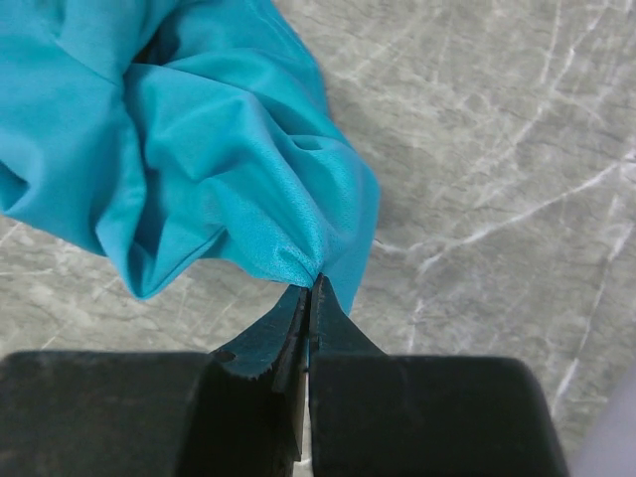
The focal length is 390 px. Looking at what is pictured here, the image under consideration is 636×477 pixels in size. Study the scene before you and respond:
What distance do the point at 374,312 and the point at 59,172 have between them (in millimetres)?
214

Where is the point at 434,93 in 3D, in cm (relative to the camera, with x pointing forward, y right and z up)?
(27.2, 7.6, 10.0)

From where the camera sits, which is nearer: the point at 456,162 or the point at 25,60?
the point at 25,60

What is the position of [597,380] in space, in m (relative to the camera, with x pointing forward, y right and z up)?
(0.300, 0.211, -0.112)

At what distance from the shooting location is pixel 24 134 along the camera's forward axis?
0.642 feet

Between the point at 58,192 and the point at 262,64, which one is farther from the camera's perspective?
the point at 262,64

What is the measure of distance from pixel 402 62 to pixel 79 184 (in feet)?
0.708

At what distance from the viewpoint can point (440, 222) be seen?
282 millimetres

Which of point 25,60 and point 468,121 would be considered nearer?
point 25,60

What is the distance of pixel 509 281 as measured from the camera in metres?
0.289

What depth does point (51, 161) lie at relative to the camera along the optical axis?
0.637 feet

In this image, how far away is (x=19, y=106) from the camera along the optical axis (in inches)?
7.82

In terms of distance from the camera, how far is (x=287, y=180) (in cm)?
16.7

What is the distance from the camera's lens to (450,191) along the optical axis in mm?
280

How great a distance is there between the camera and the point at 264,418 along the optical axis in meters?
0.056

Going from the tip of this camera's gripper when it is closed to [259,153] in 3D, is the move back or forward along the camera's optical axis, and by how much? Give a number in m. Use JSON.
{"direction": "forward", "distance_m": 0.030}

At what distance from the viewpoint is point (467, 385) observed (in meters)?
0.032

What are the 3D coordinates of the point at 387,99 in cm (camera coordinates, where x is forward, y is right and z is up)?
(27.2, 4.3, 9.5)

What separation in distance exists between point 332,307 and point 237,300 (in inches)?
7.59

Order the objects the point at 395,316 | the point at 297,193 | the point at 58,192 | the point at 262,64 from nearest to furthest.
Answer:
the point at 297,193, the point at 58,192, the point at 262,64, the point at 395,316

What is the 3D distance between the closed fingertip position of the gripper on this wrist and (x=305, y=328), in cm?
4.9

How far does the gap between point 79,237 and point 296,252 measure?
141 millimetres

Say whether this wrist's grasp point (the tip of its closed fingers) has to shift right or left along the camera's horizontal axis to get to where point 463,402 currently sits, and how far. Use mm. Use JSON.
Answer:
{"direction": "right", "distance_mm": 16}

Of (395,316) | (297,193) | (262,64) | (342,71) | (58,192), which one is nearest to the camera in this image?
(297,193)

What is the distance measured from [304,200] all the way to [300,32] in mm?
163

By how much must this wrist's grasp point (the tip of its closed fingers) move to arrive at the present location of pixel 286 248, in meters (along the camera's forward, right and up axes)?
(0.001, -0.010, 0.014)

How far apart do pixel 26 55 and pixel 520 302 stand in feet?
1.144
